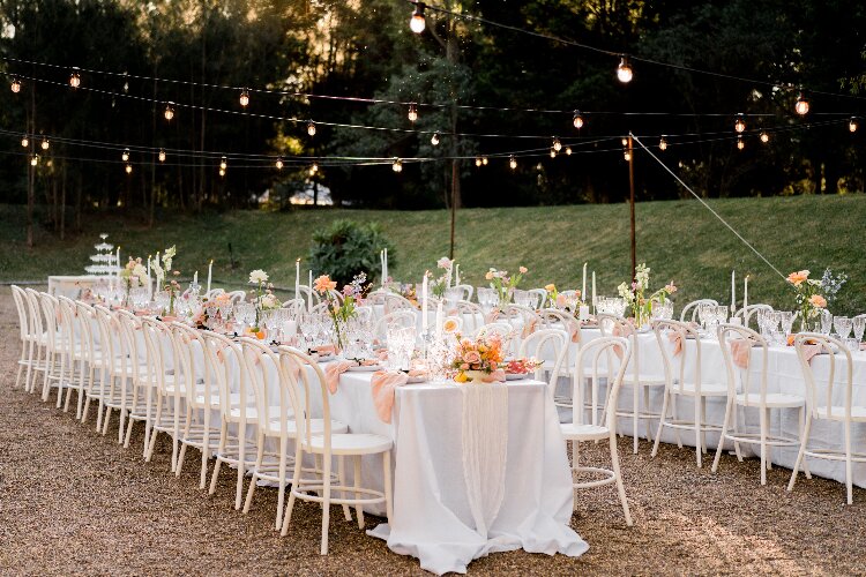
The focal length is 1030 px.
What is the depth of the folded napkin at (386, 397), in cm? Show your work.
Opposite edges: (370, 379), (428, 379)
Physical span ≈ 26.9 cm
Span in pixels = 428 - 370 = 58 px
Depth = focal length * physical span / span in pixels = 1030 * 26.9 / 58 = 477.7 cm
